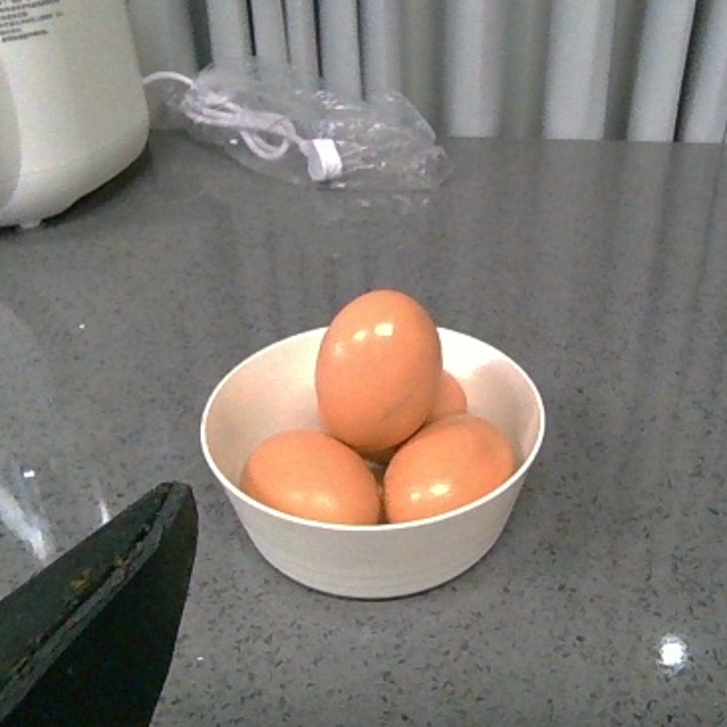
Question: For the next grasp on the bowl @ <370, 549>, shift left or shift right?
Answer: Left

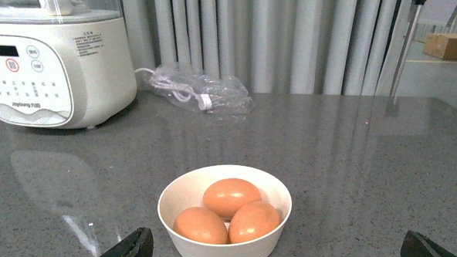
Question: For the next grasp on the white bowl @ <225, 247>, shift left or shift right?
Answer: Left

